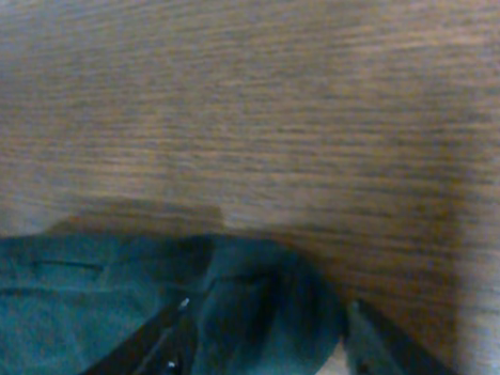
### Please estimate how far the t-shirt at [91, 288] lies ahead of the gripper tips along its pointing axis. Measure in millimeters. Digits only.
35

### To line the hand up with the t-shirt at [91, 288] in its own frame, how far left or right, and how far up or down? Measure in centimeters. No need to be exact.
left by 7 and down by 2

